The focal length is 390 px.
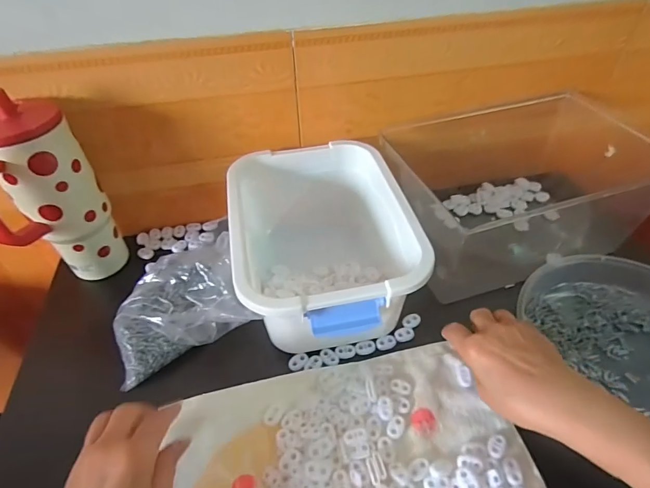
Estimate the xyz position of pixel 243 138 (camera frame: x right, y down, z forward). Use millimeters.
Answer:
(-108, -139, 513)

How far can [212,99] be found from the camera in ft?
1.533

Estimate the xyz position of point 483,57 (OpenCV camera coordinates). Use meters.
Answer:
(0.209, -0.245, 0.512)

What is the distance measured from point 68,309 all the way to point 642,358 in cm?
67.1

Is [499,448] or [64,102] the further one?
[64,102]

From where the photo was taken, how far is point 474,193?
2.012 feet

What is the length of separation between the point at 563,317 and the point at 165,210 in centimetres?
58.0

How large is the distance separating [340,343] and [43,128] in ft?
1.245

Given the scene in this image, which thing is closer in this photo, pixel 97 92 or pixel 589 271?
pixel 97 92

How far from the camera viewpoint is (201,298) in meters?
0.434

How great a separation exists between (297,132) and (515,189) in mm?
356

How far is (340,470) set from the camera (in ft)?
1.128

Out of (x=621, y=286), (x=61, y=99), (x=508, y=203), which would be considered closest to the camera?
(x=61, y=99)

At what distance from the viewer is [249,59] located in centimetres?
44.7

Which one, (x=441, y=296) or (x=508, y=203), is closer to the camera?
(x=441, y=296)

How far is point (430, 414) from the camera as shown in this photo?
379 millimetres

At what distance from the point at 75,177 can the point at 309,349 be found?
32.0 centimetres

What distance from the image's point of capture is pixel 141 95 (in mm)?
450

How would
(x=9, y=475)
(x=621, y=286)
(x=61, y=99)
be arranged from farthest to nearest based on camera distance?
(x=621, y=286), (x=61, y=99), (x=9, y=475)

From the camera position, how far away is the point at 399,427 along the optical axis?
1.216 ft

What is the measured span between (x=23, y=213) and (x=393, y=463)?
0.458m

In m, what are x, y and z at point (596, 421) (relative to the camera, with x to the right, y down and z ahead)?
(0.201, 0.131, 0.289)

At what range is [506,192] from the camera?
0.612 meters
